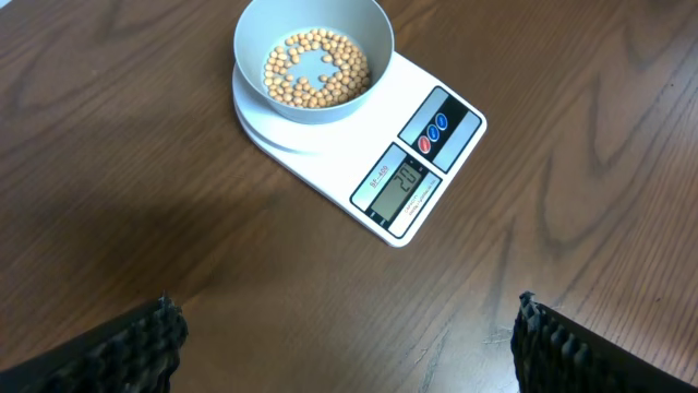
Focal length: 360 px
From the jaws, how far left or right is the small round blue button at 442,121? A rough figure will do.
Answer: Right 3 in.
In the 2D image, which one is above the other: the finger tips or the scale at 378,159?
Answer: The scale at 378,159.
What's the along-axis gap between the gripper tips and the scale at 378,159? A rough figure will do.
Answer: 9 in.
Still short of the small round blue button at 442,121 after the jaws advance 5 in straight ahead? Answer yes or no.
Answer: Yes.
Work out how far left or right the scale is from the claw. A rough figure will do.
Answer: Right 1 in.
